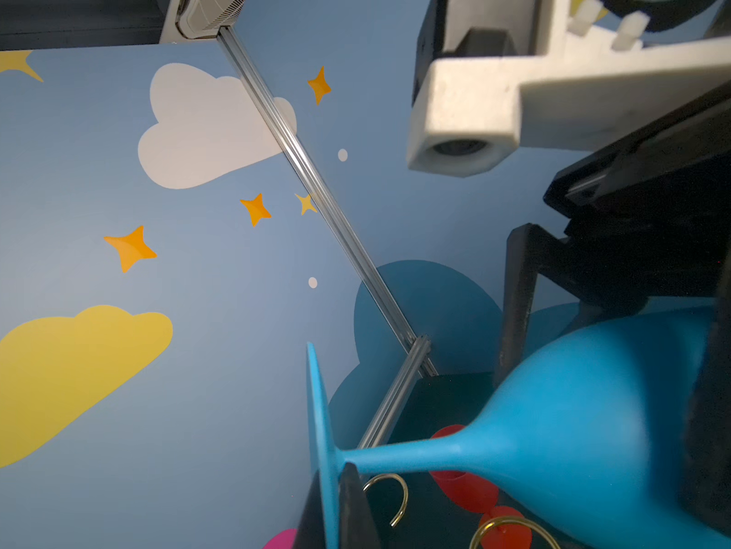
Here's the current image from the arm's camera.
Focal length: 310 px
the point at [168, 215] compared to the point at [306, 289], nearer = point at [168, 215]
estimated depth of the point at [304, 79] (centimetres) = 68.1
the point at [206, 78] depth (centimetres) = 63.5
